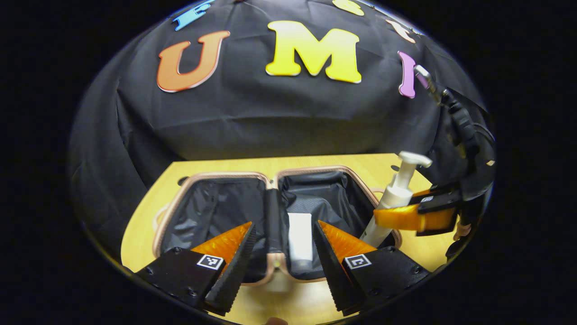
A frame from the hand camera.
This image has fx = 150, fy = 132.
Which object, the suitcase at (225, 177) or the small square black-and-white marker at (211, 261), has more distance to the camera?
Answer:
the suitcase
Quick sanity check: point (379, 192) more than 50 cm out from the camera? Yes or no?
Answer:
no
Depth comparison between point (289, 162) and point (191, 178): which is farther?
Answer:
point (289, 162)
